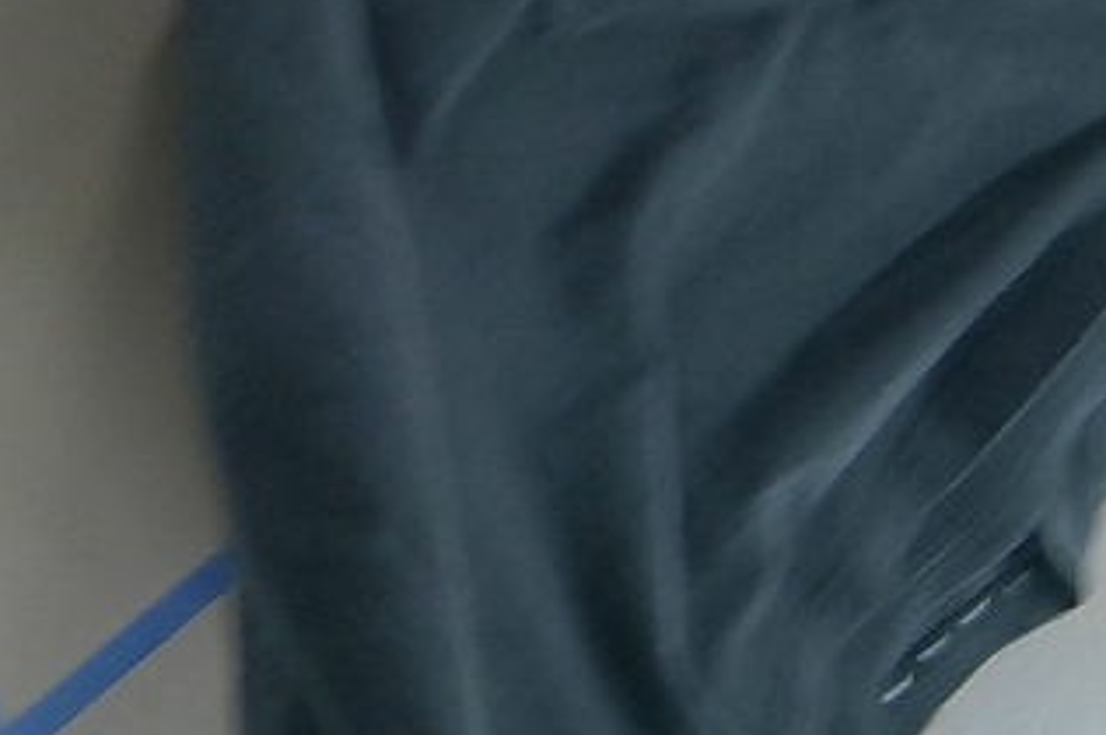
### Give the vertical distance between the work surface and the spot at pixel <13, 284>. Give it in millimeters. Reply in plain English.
Its height is 0 mm.

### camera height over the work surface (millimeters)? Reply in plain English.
The camera is at 309 mm.

